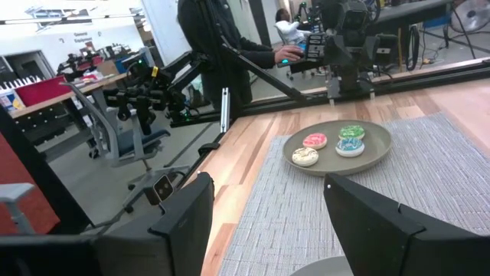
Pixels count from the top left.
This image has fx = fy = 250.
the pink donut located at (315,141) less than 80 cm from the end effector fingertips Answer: yes
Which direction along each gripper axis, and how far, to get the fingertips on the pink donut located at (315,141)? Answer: right: 13.2 cm, down: 12.6 cm, forward: 37.7 cm
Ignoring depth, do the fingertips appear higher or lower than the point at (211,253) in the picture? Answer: higher
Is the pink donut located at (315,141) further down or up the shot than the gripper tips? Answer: up
